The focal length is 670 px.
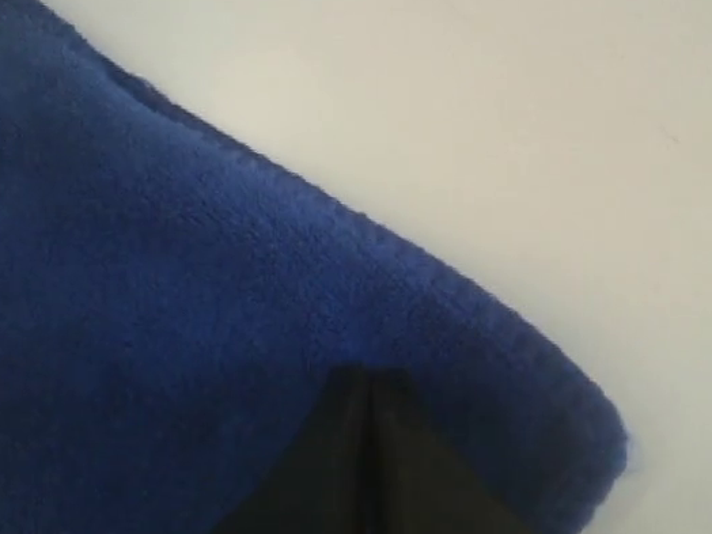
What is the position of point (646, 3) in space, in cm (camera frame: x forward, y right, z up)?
(13.1, 5.7, 5.2)

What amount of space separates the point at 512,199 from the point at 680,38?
0.04 meters

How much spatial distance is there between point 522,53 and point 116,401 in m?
0.10

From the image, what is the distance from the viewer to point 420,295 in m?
0.12

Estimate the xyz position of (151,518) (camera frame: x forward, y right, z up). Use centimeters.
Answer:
(12.3, -3.7, -4.5)

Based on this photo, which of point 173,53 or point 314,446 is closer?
point 314,446

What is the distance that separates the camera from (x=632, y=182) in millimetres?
126

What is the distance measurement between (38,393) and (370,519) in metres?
0.07

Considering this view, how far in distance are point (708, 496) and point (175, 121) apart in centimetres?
11.8

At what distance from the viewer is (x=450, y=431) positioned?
11.7 cm

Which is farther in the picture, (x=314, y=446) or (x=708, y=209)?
(x=708, y=209)

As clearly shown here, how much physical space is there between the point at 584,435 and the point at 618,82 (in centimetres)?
6.7

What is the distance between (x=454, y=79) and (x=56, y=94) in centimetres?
8.1

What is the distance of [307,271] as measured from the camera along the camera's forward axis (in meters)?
0.12

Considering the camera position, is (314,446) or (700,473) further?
(700,473)

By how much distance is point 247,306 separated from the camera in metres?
0.12

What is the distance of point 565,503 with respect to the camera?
11.3 cm

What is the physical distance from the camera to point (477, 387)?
0.381 ft

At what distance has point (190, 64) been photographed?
0.474 ft

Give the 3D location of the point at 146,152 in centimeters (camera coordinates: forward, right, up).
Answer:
(13.0, -4.1, 2.2)

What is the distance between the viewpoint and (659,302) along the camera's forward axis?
4.80 inches
